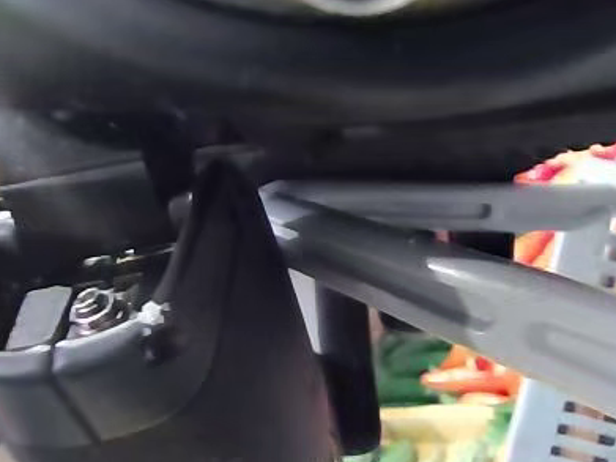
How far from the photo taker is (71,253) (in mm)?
68

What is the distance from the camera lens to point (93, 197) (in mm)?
65

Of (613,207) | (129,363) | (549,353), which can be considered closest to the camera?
(129,363)

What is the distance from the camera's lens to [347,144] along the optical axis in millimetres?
72

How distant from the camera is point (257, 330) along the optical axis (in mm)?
71

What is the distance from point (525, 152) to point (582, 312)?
0.092 ft

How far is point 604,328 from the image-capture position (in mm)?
75

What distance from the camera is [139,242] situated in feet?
0.222

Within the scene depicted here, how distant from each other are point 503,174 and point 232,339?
5.8 cm

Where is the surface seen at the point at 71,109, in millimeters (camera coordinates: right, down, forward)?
(-31, -16, 62)

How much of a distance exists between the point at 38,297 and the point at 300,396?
44 mm

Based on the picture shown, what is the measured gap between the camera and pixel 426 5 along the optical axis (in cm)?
5.2

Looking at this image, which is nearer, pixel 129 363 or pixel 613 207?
pixel 129 363

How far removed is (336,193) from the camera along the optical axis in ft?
0.290

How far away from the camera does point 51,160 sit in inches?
2.55

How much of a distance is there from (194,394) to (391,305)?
0.041 m

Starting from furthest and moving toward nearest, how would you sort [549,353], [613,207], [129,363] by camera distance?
1. [613,207]
2. [549,353]
3. [129,363]

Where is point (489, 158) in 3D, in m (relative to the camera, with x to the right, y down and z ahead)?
(0.030, -0.012, 0.078)

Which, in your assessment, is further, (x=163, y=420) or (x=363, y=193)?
(x=363, y=193)

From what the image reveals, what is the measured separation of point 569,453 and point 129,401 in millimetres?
273

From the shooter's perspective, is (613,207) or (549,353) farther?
(613,207)

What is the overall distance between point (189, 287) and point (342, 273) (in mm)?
35

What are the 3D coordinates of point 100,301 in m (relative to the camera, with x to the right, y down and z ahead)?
(-0.027, 0.009, 0.062)
